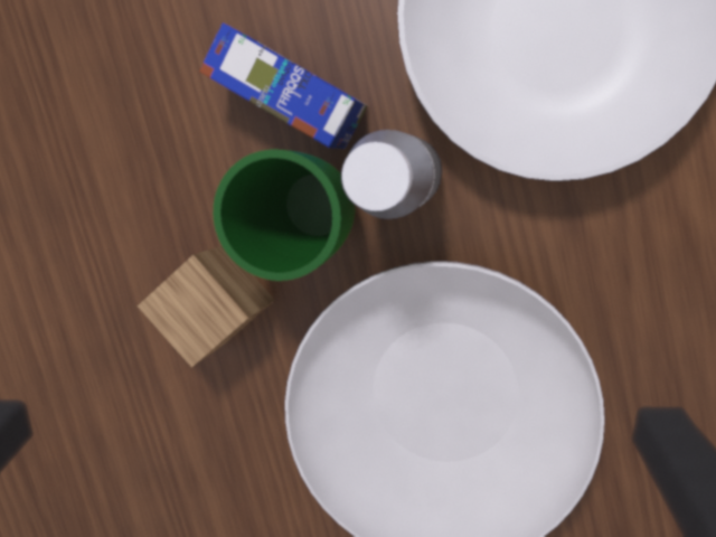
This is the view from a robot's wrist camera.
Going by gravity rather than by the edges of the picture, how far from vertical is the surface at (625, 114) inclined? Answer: approx. 54 degrees
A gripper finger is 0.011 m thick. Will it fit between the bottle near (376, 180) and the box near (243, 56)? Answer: yes
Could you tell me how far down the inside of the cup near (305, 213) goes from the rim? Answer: approx. 0.082 m
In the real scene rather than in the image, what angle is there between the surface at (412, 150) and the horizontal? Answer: approx. 71 degrees
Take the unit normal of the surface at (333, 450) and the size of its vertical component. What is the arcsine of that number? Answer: approx. 51 degrees
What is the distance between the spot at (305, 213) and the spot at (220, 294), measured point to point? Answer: approx. 0.075 m
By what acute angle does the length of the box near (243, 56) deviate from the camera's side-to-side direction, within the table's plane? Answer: approx. 29 degrees
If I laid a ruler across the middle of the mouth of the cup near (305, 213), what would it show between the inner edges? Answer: approx. 0.059 m
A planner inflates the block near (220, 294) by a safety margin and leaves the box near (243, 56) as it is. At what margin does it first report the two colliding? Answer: approx. 0.094 m
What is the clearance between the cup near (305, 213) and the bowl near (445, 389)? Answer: approx. 0.022 m
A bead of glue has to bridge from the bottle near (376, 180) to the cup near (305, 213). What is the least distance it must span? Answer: approx. 0.006 m
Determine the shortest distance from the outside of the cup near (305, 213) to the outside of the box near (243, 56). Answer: approx. 0.008 m
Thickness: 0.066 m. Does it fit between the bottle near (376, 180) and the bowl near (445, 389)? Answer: no
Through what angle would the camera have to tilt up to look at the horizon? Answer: approx. 75 degrees
